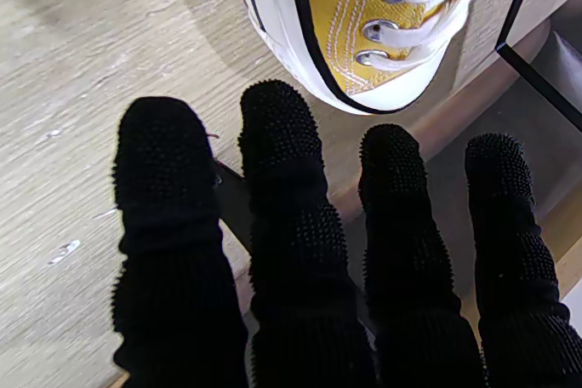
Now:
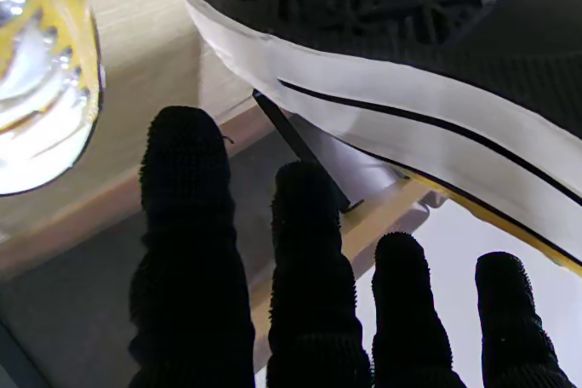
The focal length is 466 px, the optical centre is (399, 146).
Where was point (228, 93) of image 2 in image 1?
[481, 38]
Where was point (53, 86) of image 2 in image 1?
out of view
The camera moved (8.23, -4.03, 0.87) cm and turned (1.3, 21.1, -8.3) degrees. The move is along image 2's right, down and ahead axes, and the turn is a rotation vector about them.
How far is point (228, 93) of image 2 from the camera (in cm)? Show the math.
Same point in image 1: (481, 38)
Lens distortion: small
Without the rotation = (481, 38) rotated by (-1.3, -21.1, 8.3) degrees = (322, 50)
Shift in x = 322 − 228 = 94 px
Pixels from centre = 322 − 399 = -77 px
Depth = (focal length × move right − pixels from centre × move ahead) ÷ shift = (466 × 8.23 − (-77) × 0.87) ÷ 94 = (3835.18 − (-66.99)) ÷ 94 = 3902.17 ÷ 94 = 41.5 cm
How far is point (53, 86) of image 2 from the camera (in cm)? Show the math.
Same point in image 1: out of view, so can't triangulate
Depth ≈ 13.6 cm
